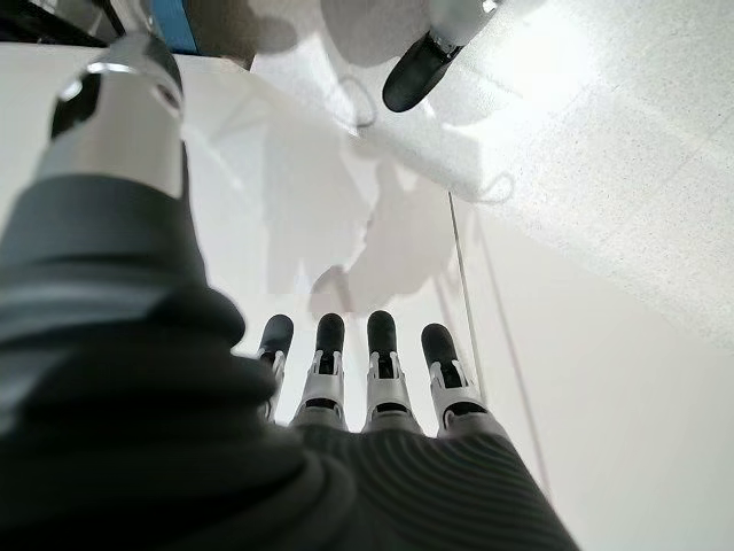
Question: Please tell me whether the spot at pixel (293, 178) or the spot at pixel (29, 149) is farther from the camera.
(a) the spot at pixel (293, 178) (b) the spot at pixel (29, 149)
Answer: (a)

Question: Which one is farther, camera-wise: the spot at pixel (353, 98) or the spot at pixel (532, 274)?
(a) the spot at pixel (353, 98) (b) the spot at pixel (532, 274)
Answer: (a)

Question: From where this photo was taken, how far away is the spot at pixel (631, 84)?
(a) 177.9 cm (b) 99.7 cm (c) 55.9 cm (d) 31.3 cm
Answer: (c)

Question: In three-dimensional space, how far apart are the spot at pixel (29, 149) and the spot at pixel (353, 98)?
(a) 51.2 cm (b) 13.1 cm (c) 25.9 cm
Answer: (a)

Question: Order the spot at pixel (257, 330) and the spot at pixel (174, 32) by distance to the camera: which is closest?
(a) the spot at pixel (174, 32) (b) the spot at pixel (257, 330)
Answer: (b)

Question: How far apart are the spot at pixel (532, 274) and the spot at pixel (174, 32) in real space, point to point?
(a) 292.4 cm (b) 95.0 cm (c) 166.7 cm (d) 54.2 cm
Answer: (d)

Question: Compute the norm of the vector from the spot at pixel (257, 330) to the spot at pixel (631, 84).
(a) 41.4 cm (b) 109.5 cm (c) 25.4 cm (d) 67.3 cm
Answer: (d)

